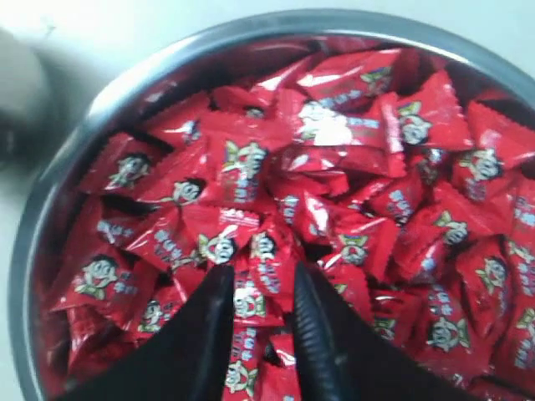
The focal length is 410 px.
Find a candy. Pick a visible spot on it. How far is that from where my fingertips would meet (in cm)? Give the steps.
Where the fingertips would meet: at (264, 292), depth: about 12.0 cm
Candy: at (127, 159), depth: about 15.5 cm
Ahead = object depth - fingertip depth = 15.5 - 12.0 = 3.5 cm
Right of the fingertips: about -5.2 cm
Down from the fingertips: about -4.1 cm
Distance = sqrt(ahead^2 + right^2 + down^2) = sqrt(3.5^2 + (-5.2)^2 + (-4.1)^2) = 7.5 cm
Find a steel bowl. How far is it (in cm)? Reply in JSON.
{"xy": [240, 48], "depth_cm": 14.0}
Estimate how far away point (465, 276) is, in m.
0.163
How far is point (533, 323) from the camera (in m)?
0.170
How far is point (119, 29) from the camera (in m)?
0.176
